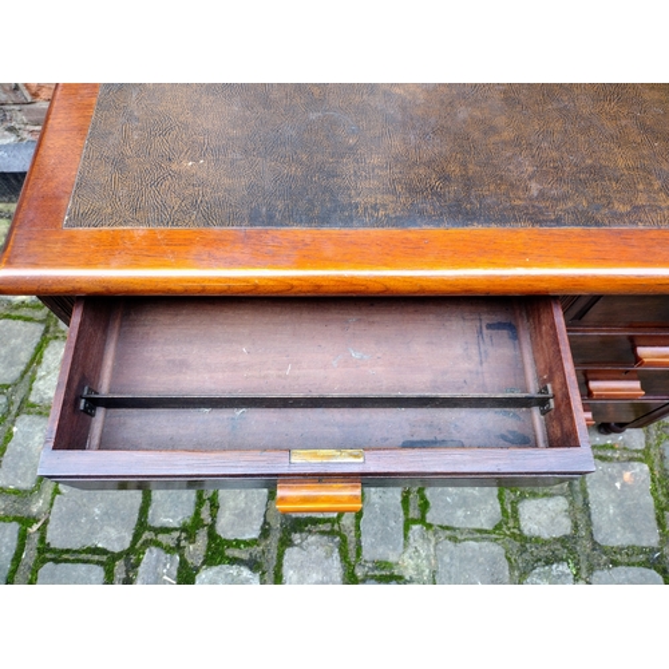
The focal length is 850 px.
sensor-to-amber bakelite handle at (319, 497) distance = 86cm
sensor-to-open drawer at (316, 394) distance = 91cm
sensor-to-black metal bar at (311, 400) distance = 91cm
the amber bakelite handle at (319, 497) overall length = 8cm
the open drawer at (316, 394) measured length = 57cm
